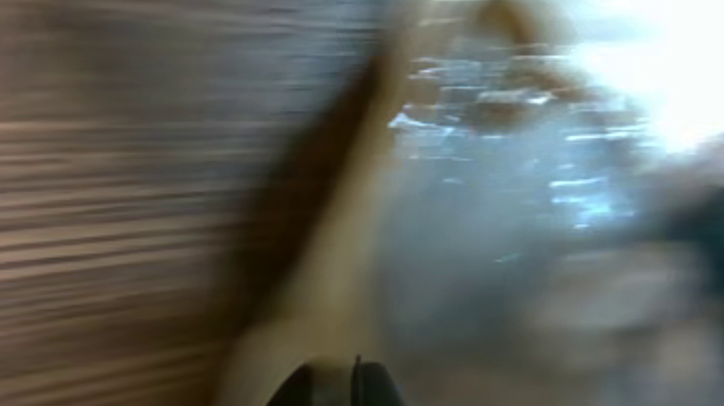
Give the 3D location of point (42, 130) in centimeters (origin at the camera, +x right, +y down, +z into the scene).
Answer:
(-3.8, -0.9, 7.8)

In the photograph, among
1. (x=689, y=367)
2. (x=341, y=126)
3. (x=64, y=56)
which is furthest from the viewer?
(x=689, y=367)

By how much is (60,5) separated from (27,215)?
26 millimetres

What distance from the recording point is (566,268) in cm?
13.9

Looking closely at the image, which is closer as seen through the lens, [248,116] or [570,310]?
[248,116]

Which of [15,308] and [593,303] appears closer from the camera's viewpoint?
[15,308]

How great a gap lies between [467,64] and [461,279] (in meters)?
0.039

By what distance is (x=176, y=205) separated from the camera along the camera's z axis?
92mm

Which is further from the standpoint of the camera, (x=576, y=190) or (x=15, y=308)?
(x=576, y=190)

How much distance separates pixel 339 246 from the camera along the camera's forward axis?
11.0 centimetres

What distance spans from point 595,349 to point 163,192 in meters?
0.099

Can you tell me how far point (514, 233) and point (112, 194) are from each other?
77 millimetres

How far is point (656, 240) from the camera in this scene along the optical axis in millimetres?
147

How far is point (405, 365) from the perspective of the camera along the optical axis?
12.2 cm

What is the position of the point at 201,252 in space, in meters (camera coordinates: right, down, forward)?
(-0.023, 0.007, 0.096)

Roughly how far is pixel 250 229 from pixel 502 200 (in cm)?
5.1

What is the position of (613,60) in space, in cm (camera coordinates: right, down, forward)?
(5.1, -2.9, 13.6)

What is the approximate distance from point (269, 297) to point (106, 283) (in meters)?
0.026

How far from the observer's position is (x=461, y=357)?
0.421ft

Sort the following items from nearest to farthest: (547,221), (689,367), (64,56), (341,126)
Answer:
(64,56), (341,126), (547,221), (689,367)

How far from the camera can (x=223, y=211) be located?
0.316 ft

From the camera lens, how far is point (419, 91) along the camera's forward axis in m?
0.111

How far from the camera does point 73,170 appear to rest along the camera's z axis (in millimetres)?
82
